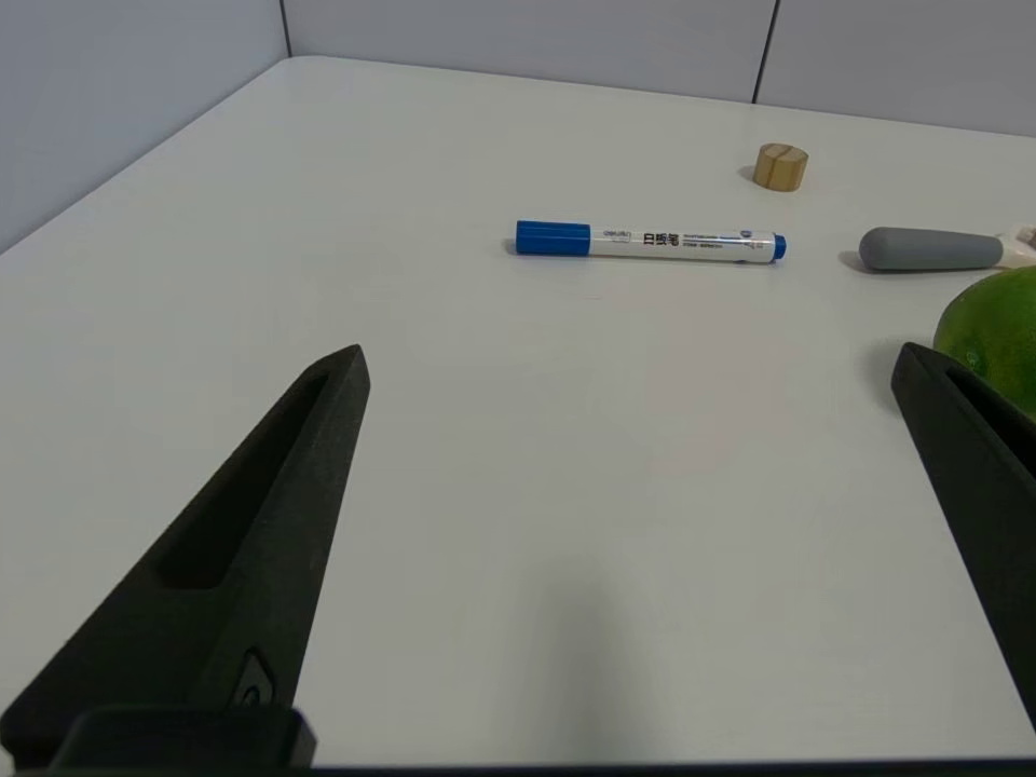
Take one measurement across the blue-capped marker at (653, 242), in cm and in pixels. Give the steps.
Actual size ≈ 14.3 cm
Edges: (516, 237), (785, 247)
Size in the image = √((785 - 516)² + (247 - 237)²) = 269 px
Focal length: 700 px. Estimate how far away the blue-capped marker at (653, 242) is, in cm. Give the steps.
Depth = focal length · actual size / size in the image = 700 · 14.3 / 269 = 37.2 cm
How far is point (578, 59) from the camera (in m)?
0.585
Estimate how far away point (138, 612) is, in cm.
6.9
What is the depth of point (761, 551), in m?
0.231
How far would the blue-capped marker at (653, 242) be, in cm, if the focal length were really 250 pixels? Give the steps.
Depth = focal length · actual size / size in the image = 250 · 14.3 / 269 = 13.3 cm
